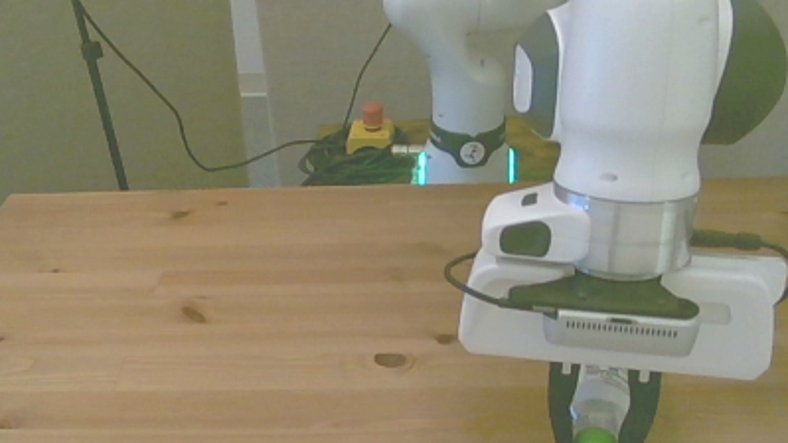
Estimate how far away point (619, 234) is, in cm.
45.2
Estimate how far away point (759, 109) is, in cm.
50.8
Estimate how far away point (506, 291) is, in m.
0.51
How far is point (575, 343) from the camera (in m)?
0.51
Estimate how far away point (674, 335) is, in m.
0.49
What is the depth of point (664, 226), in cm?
44.9
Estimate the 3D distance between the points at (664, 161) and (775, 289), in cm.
11.3
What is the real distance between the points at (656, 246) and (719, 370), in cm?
10.5
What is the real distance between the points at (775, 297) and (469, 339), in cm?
18.9
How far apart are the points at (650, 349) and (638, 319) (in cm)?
2.2
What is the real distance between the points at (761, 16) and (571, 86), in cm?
16.1
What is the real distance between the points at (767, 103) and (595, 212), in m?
0.16
